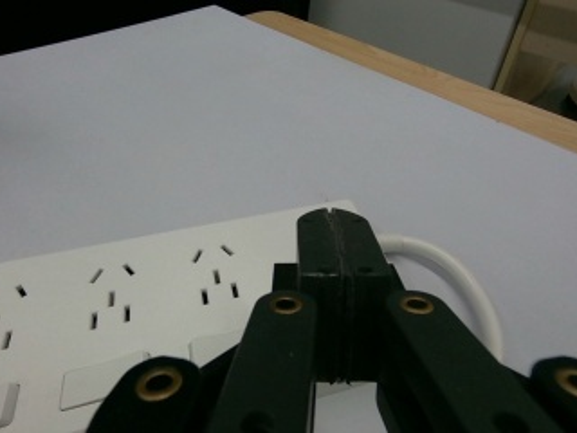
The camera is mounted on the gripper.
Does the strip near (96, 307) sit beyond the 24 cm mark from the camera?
Nope.

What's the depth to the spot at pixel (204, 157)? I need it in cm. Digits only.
27.6

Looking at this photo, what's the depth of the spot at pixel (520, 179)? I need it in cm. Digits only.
25.8

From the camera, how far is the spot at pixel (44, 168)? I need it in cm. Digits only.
26.7

